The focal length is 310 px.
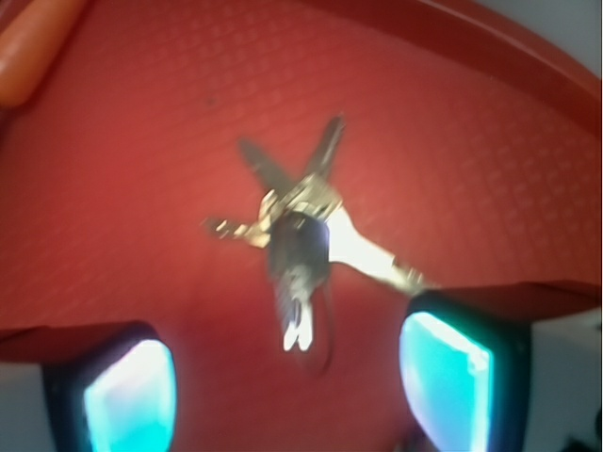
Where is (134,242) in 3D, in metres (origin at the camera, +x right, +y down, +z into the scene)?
(-0.062, 0.005, 0.124)

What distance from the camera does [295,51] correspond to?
0.420 feet

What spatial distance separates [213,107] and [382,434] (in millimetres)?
143

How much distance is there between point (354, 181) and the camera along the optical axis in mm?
120

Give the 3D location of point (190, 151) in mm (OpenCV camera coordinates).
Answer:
(-39, -33, 127)

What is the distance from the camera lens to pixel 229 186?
0.124 m

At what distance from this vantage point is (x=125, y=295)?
4.82 inches

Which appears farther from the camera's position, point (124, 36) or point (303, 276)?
point (124, 36)

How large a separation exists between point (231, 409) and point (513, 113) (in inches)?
6.33

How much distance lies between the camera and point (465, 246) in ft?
0.375

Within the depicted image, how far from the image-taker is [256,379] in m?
0.115

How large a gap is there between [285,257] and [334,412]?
60mm

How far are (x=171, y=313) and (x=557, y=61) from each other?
0.180m

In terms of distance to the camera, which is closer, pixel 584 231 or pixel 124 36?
pixel 584 231

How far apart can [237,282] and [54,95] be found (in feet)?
0.404

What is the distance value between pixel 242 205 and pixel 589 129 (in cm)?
14.7

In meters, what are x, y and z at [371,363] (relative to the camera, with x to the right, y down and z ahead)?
(0.031, 0.049, 0.112)

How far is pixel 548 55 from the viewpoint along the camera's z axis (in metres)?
0.108

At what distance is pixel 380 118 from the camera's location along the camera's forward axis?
0.122 meters

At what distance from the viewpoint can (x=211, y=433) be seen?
11.4cm
